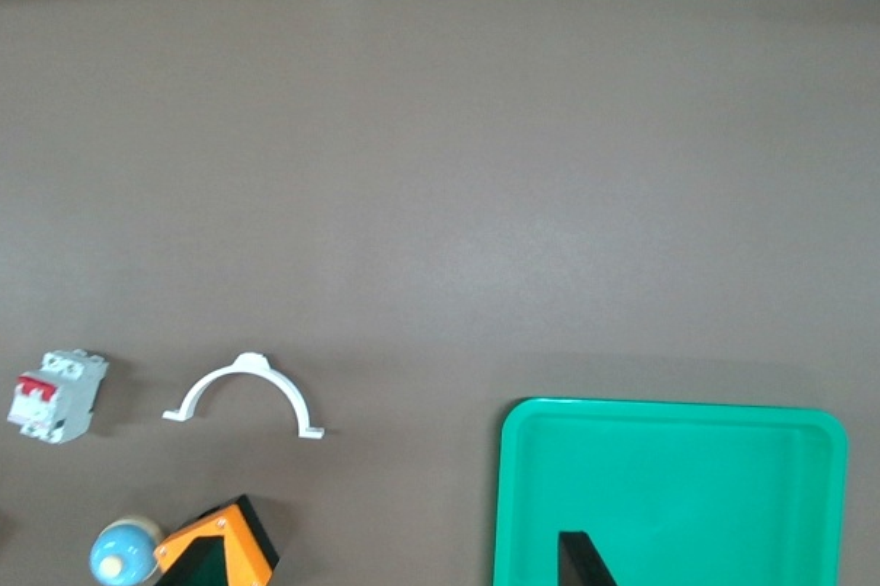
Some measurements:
Question: How far should the hand move laterally to line up with the white curved strip at 249,364? Roughly is fine.
Answer: left 158 millimeters

Question: Is the gripper going to be short of the white curved strip at 249,364 even after moving 750 millimeters in the direction it points?
Answer: no

